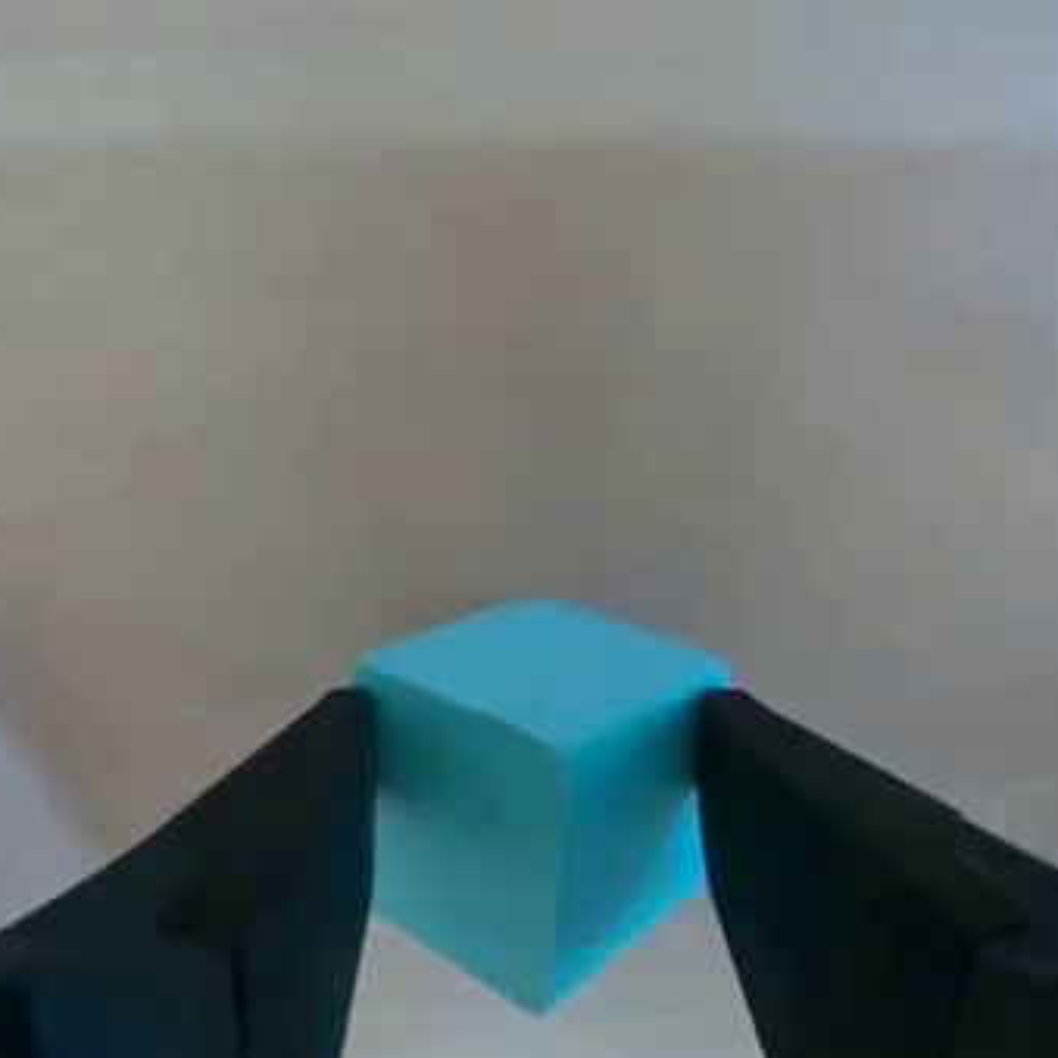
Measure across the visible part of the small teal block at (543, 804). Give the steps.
Real span ≈ 4.2 cm
Opposite edges: (543, 603), (543, 1009)
Apparent span = 1009 - 603 = 406 px
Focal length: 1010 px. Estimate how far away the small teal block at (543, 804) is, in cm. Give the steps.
Depth = focal length × real span / apparent span = 1010 × 4.2 / 406 = 10.4 cm
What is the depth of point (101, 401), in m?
0.117
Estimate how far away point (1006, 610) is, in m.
0.123
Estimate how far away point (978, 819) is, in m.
0.131
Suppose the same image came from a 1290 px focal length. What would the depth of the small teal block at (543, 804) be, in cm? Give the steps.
Depth = focal length × real span / apparent span = 1290 × 4.2 / 406 = 13.3 cm
